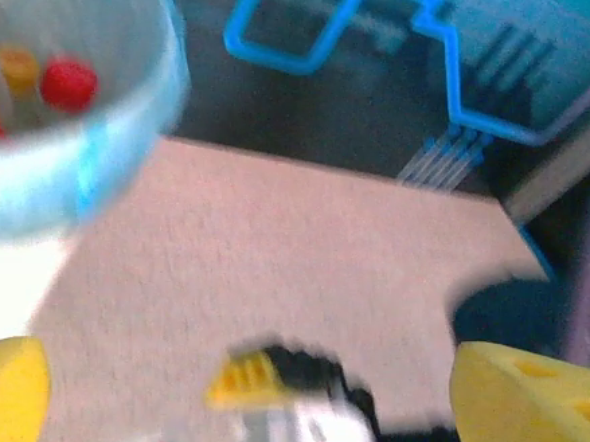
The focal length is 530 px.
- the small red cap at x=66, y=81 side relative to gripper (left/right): left
